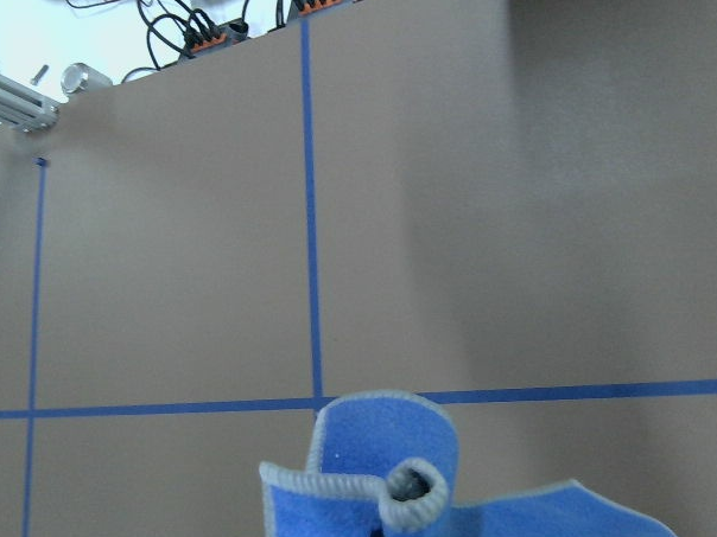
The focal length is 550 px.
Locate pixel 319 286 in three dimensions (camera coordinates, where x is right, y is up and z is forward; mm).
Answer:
(-37, -17, 531)

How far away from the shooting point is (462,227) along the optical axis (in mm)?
483

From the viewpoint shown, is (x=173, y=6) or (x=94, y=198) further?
(x=173, y=6)

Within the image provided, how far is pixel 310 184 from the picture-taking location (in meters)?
0.554

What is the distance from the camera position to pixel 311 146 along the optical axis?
1.840ft

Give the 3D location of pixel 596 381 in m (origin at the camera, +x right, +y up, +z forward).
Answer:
(0.182, -0.086, 0.421)

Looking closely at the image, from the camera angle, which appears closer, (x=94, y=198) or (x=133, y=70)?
(x=94, y=198)

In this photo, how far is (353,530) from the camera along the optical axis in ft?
0.470

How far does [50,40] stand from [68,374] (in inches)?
24.29

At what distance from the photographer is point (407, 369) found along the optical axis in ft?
1.584

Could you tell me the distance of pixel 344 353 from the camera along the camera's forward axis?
1.671 ft

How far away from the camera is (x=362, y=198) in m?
0.528

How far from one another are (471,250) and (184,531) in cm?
39.6

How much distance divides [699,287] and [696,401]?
0.270 feet

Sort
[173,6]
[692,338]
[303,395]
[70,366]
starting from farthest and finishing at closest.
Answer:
[173,6]
[70,366]
[303,395]
[692,338]

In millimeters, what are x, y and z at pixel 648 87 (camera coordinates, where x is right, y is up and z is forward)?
(233, 146, 439)

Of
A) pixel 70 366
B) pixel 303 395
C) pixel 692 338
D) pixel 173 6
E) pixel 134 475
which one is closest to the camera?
pixel 692 338

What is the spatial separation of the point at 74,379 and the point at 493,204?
1.689ft

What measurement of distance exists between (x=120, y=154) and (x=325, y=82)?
28.4cm

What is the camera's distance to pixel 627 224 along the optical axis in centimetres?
43.0

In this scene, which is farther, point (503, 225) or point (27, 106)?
point (27, 106)

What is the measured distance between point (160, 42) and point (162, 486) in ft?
2.060

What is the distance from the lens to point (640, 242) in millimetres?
424
